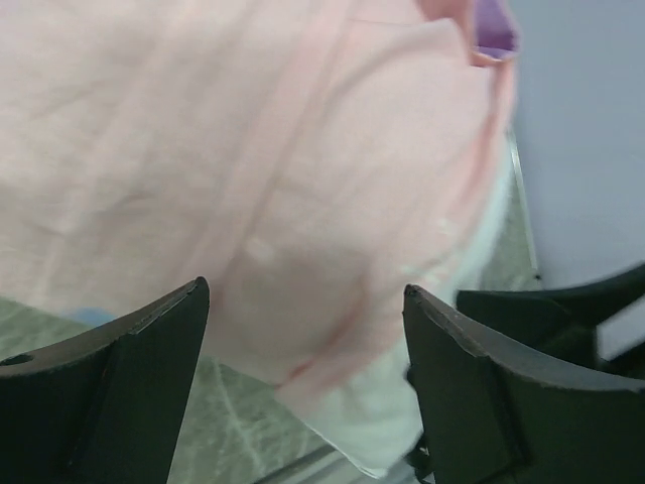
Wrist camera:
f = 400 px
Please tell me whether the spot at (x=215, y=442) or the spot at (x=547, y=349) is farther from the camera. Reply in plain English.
Comparing how far the spot at (x=215, y=442) and the spot at (x=547, y=349) are from the camera, the farther is the spot at (x=215, y=442).

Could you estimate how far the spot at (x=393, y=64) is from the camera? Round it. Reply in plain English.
The camera is separated from the spot at (x=393, y=64) by 8in.

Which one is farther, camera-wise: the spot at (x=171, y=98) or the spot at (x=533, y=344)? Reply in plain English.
Of the spot at (x=171, y=98) and the spot at (x=533, y=344), the one farther from the camera is the spot at (x=533, y=344).

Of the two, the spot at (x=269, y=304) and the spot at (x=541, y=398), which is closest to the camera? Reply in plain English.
Weighing the spot at (x=269, y=304) against the spot at (x=541, y=398) for camera distance, the nearer is the spot at (x=541, y=398).

